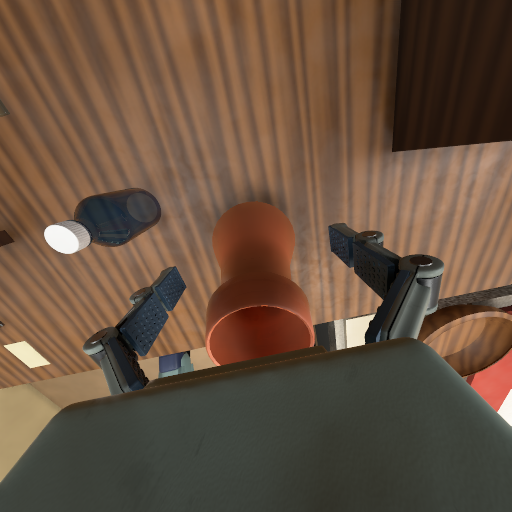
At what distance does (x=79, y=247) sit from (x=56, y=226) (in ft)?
0.085

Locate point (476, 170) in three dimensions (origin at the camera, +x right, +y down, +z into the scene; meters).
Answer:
(0.383, -0.149, 0.327)

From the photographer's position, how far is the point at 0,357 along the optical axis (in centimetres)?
48.4

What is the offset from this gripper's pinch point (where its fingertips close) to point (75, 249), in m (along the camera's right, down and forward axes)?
(-0.185, -0.009, 0.025)

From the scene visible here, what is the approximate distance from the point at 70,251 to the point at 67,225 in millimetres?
27

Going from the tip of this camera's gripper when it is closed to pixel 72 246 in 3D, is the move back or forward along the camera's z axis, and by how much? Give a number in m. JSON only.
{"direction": "forward", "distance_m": 0.024}

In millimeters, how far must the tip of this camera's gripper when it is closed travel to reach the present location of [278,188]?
203

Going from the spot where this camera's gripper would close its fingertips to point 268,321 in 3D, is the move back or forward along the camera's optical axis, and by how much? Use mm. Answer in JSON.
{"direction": "forward", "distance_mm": 29}

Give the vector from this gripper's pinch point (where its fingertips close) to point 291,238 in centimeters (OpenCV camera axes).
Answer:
(5.6, -2.8, 11.0)

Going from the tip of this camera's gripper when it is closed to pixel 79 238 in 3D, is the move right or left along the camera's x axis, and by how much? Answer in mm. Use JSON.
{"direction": "left", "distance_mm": 179}

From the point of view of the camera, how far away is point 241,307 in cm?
12.1

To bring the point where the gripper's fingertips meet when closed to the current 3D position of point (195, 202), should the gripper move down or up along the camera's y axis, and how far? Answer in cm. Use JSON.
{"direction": "up", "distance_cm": 9.7}

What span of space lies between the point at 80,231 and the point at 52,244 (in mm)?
29

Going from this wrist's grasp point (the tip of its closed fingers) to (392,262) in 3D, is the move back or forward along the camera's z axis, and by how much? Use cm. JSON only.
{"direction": "back", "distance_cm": 7.1}

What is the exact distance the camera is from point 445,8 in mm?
193

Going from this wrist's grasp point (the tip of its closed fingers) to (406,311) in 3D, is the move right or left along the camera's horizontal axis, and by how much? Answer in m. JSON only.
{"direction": "right", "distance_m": 0.061}

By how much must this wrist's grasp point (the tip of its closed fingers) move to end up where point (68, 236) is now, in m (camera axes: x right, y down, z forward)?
(-0.186, -0.022, 0.019)

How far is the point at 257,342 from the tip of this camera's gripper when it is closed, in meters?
0.085

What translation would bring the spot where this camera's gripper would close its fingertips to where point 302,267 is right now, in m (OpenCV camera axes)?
(0.102, 0.022, 0.229)

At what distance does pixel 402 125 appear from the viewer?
0.276 meters
